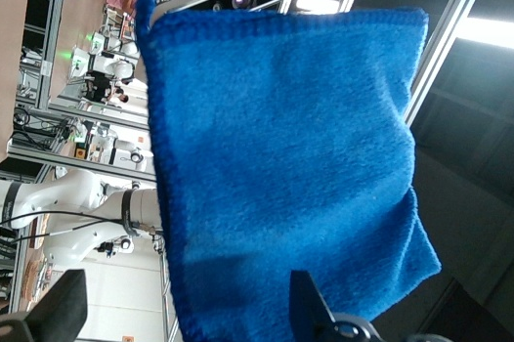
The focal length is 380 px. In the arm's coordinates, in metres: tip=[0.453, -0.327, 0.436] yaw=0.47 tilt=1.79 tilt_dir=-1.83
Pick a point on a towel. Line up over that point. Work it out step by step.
Towel: pixel (288, 158)
Where the gripper would land: left of the image
Offset right in the image ≈ 0.059 m
Offset up in the image ≈ -0.037 m
Image right, in the arm's axes = (cos(yaw), sin(yaw)) = (cos(0.47), sin(0.47)) = (0.892, 0.453)
Image up, in the arm's axes = (-sin(yaw), cos(yaw)) = (-0.453, 0.892)
Move = offset right × image right + offset up × image up = 0.059 × (0.892, 0.453) + (-0.037) × (-0.453, 0.892) = (0.069, -0.006) m
Goal = tip + move = (0.453, -0.327) + (0.069, -0.006) = (0.522, -0.333) m
Length of the move = √(0.069² + (-0.006)²) = 0.069 m
Already lined up (within 0.02 m)? 0.069 ≥ 0.02, so no
